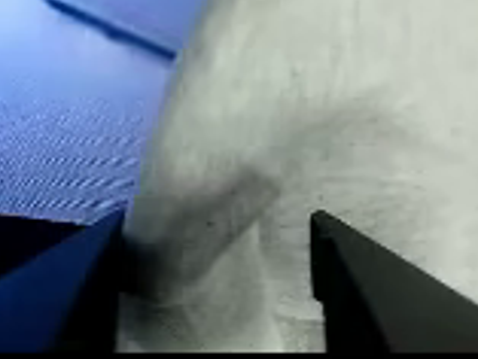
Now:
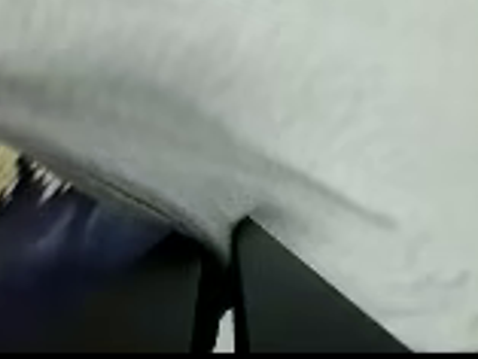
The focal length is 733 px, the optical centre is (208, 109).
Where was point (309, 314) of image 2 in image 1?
on the gripper
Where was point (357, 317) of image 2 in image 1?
on the gripper
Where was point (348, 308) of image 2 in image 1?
on the gripper
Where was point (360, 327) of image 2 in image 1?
on the gripper
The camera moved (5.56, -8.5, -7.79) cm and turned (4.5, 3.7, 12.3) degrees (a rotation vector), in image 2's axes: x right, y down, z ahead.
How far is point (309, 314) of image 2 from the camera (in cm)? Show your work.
Match in image 1: it moves with the camera, so can't triangulate
Estimated depth: about 11.3 cm
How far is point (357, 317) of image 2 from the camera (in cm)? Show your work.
Match in image 1: it moves with the camera, so can't triangulate
Estimated depth: about 11.5 cm
